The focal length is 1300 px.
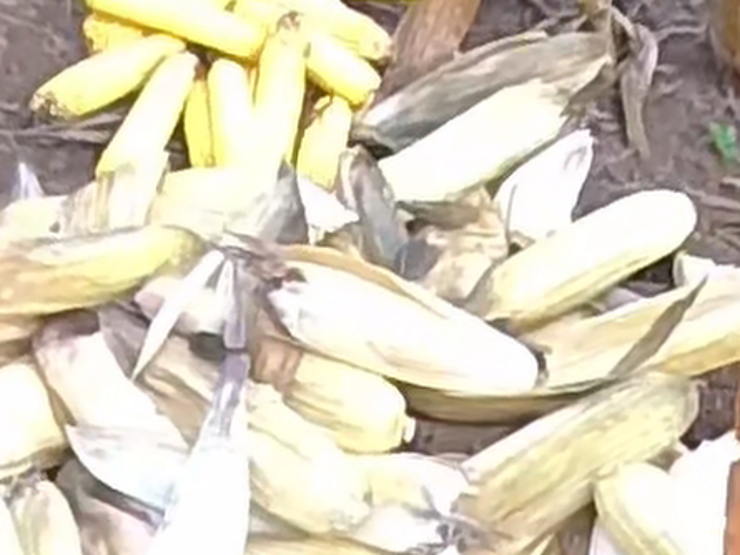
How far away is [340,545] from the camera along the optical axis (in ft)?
2.888

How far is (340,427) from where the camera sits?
92.5 centimetres

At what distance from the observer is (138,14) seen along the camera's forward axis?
1411 mm

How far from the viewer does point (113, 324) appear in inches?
37.82

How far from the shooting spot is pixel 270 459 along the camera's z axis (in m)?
0.861

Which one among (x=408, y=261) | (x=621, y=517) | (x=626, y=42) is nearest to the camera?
(x=621, y=517)

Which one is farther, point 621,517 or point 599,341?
point 599,341

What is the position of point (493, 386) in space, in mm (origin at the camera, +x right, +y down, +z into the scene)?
(92, 81, 970)

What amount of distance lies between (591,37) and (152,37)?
464 mm

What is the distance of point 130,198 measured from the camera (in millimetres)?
1063

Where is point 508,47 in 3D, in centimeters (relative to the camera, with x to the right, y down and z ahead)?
(14.8, -24.8, 141.6)

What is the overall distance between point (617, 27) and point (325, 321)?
2.225ft

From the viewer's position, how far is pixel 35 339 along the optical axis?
968 millimetres

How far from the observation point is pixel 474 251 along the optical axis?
1.074m

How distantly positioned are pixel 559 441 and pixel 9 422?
398 millimetres

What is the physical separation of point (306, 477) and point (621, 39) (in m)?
0.766

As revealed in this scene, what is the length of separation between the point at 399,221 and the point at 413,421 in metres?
0.268

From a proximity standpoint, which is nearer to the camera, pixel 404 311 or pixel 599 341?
pixel 404 311

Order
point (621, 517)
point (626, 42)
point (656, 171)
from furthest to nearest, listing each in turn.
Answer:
point (626, 42), point (656, 171), point (621, 517)

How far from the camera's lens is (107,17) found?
1403mm

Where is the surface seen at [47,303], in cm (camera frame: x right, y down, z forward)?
(-23.6, 1.9, 93.9)

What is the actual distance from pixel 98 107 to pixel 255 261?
0.475m

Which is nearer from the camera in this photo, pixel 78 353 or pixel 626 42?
pixel 78 353
